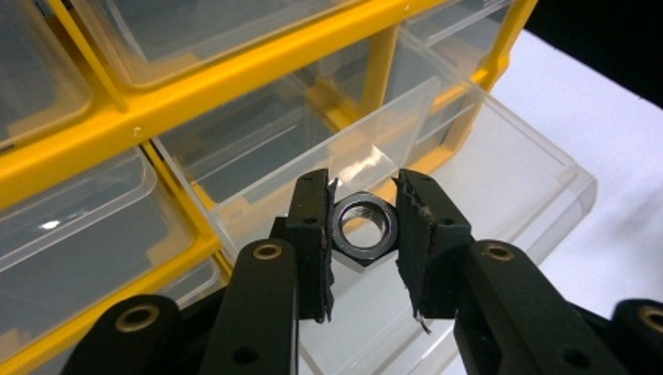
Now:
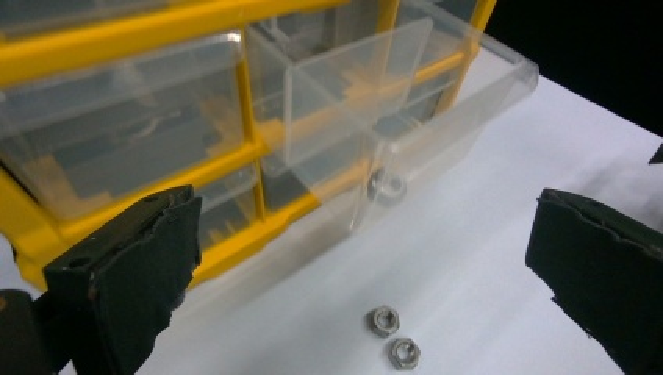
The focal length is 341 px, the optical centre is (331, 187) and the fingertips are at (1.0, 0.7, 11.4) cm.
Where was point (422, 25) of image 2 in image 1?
[427, 88]
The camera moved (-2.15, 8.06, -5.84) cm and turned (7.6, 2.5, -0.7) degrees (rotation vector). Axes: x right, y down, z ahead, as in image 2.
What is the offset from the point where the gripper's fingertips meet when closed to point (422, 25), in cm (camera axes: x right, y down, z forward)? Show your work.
Match in image 1: (427, 88)
Lens distortion: small
Without the rotation = (427, 88) rotated by (-7.6, -2.5, 0.7) degrees = (410, 137)
Disparity in y = 137 − 25 = 112 px
Pixels from centre = 137 − 187 = -50 px
Depth = (focal length × move down − pixels from centre × move ahead) / disparity = (341 × 8.06 − (-50) × (-5.84)) / 112 = (2748.46 − 292) / 112 = 2456.46 / 112 = 21.9 cm
Right of the camera ≈ 5.9 cm
Down from the camera ≈ -10.6 cm
Offset = (right, down, depth) − fingertips = (5.9, -10.6, 21.9) − (1.0, 0.7, 11.4) = (4.9, -11.3, 10.5) cm
Would the fingertips close on that exact spot? no
